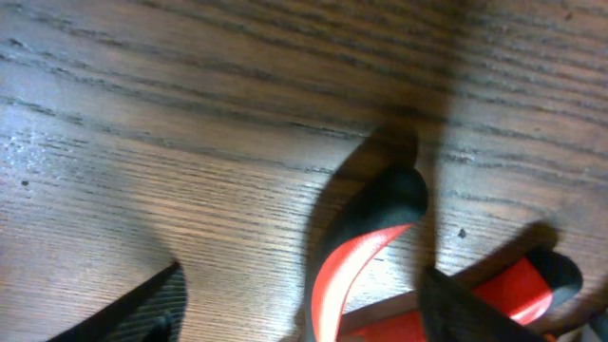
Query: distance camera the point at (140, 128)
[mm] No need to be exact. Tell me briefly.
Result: The camera is 68 mm from the point at (140, 128).
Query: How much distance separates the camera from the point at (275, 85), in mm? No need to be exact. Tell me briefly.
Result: Close to 62 mm.
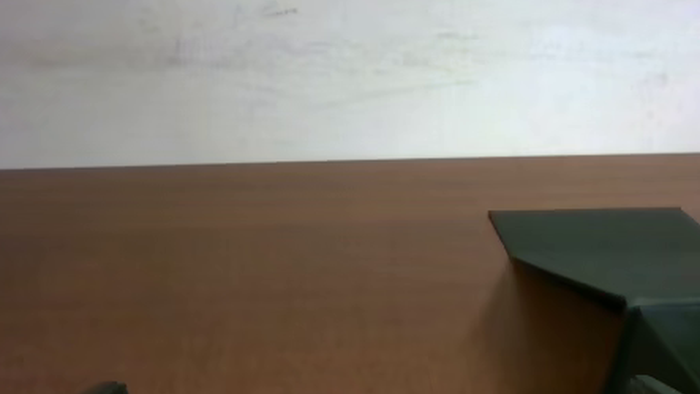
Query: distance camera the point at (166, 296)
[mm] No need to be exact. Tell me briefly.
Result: The camera is 417 mm from the point at (166, 296).
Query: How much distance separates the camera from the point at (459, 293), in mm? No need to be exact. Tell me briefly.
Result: Close to 411 mm.
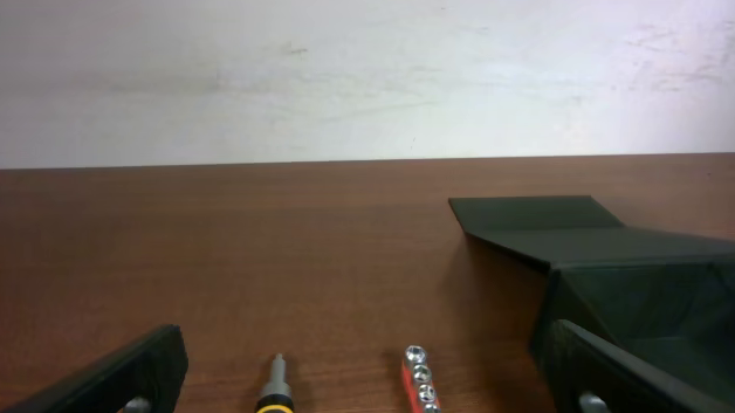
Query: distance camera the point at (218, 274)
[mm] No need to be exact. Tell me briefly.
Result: The camera is 392 mm from the point at (218, 274).
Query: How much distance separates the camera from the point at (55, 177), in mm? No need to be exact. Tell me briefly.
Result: Close to 583 mm.
